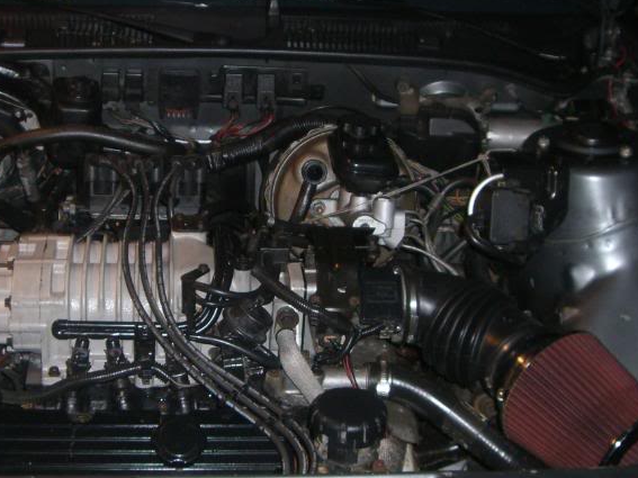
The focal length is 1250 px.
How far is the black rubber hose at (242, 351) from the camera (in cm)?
147.0
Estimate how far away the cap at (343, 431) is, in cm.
139.0
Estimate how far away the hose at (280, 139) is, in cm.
171.0
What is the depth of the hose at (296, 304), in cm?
149.0
